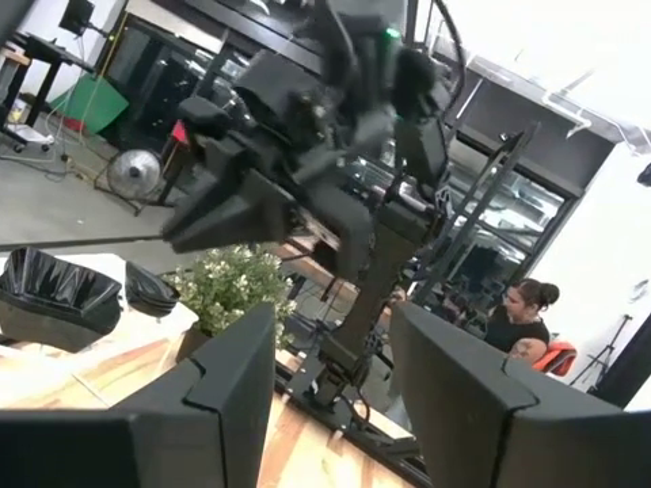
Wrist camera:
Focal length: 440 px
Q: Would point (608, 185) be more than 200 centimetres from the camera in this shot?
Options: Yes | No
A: Yes
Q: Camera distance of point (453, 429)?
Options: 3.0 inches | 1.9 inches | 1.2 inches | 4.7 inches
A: 3.0 inches
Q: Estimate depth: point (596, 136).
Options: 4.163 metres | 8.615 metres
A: 4.163 metres
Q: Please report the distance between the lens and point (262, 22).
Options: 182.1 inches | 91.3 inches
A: 182.1 inches
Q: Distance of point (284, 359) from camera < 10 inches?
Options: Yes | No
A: No
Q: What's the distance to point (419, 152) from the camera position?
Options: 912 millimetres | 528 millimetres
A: 528 millimetres
